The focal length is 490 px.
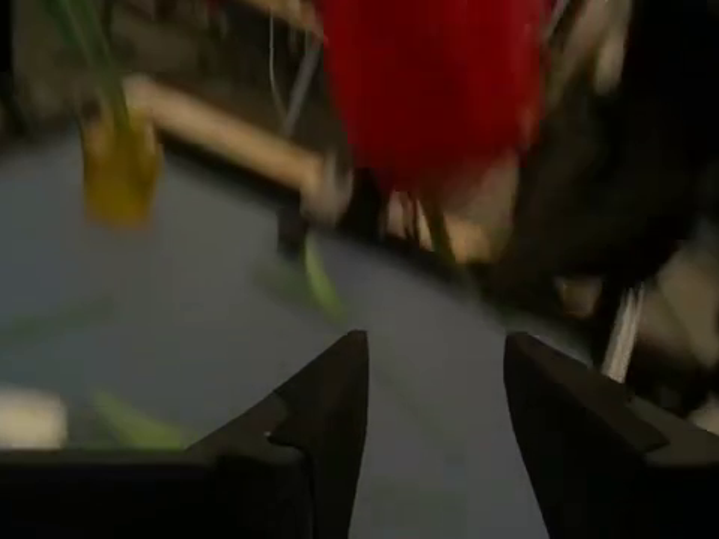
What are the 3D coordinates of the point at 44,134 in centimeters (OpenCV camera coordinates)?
(-35.5, -15.4, 57.6)

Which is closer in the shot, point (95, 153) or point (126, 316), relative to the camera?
point (126, 316)

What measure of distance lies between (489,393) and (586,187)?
37.0cm

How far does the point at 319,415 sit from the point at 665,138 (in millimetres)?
171

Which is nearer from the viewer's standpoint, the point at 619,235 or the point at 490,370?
the point at 619,235

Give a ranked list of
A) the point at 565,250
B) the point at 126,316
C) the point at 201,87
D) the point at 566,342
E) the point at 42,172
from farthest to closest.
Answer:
1. the point at 201,87
2. the point at 566,342
3. the point at 42,172
4. the point at 126,316
5. the point at 565,250

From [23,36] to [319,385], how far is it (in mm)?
3562

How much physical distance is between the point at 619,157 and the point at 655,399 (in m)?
0.651

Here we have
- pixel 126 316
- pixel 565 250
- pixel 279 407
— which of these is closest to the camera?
pixel 279 407

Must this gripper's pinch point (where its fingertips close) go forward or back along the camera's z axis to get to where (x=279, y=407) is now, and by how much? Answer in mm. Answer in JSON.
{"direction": "back", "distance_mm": 38}

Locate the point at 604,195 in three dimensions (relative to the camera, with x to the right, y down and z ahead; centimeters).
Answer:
(8.9, -2.7, 17.0)

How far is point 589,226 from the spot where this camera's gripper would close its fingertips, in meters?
0.094

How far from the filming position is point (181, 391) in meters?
0.377

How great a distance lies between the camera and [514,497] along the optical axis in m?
0.400

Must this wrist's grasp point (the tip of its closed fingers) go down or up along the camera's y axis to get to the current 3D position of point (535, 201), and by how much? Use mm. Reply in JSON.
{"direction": "up", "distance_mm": 45}

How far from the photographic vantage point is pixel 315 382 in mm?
79

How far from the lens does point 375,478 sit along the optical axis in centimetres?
37.2

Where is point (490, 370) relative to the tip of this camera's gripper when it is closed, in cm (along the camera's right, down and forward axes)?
(12.8, 9.3, 42.4)

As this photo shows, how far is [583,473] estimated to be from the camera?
0.070 m

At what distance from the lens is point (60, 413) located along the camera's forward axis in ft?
0.998

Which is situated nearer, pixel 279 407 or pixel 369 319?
pixel 279 407

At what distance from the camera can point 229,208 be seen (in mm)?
607

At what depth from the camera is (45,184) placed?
0.517m

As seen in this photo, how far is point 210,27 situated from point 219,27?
18.8cm

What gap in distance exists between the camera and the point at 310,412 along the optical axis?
0.069 metres

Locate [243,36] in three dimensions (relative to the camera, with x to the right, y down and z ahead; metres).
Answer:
(-0.822, -1.667, 3.546)

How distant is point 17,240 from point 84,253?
0.052m
